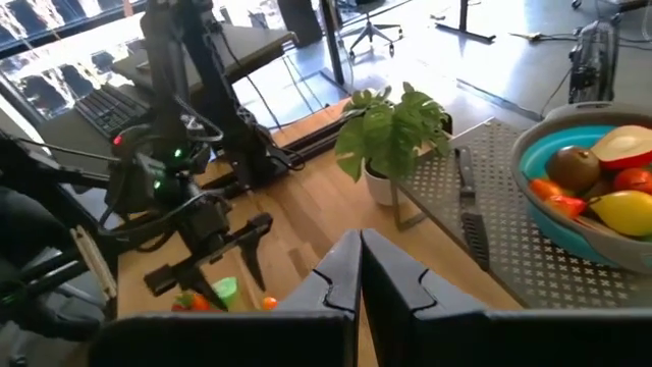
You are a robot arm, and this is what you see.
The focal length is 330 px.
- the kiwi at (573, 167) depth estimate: 35 centimetres.
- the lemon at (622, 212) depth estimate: 32 centimetres.
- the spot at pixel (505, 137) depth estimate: 51 centimetres.
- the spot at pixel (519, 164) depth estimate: 36 centimetres.
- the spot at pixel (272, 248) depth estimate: 62 centimetres.
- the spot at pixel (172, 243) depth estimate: 69 centimetres.
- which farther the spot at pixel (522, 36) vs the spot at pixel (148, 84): The spot at pixel (522, 36).
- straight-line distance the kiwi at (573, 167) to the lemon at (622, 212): 6 centimetres.
